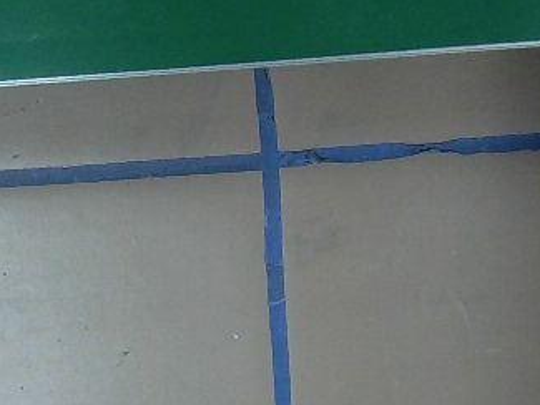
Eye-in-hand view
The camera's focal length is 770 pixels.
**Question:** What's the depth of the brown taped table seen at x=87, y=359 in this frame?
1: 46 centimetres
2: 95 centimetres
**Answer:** 1

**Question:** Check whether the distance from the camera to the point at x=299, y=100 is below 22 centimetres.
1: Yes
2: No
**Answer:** 2

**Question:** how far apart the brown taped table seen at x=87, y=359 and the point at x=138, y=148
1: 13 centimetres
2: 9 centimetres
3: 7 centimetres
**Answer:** 1

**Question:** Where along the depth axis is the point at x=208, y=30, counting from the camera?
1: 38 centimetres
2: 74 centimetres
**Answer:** 1

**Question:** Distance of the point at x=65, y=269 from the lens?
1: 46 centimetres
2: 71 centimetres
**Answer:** 1

